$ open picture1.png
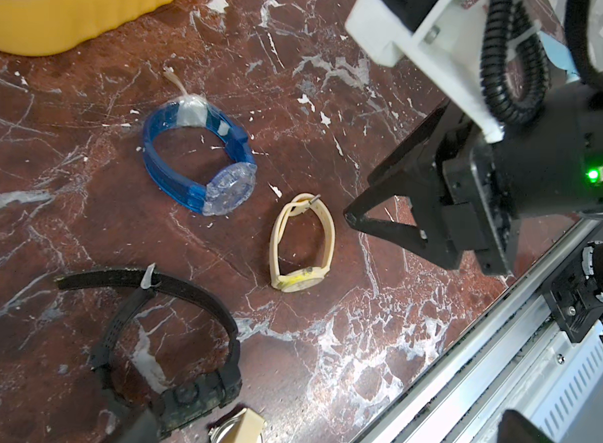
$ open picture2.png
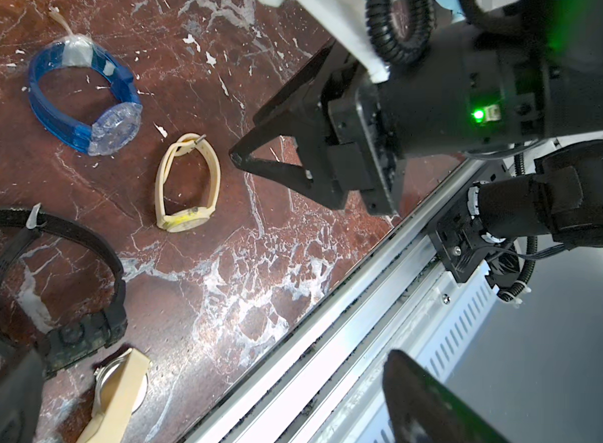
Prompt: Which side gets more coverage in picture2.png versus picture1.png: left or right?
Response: Right.

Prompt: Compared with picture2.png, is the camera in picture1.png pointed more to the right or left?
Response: Left.

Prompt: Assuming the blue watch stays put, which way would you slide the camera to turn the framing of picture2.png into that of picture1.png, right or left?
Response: Left.

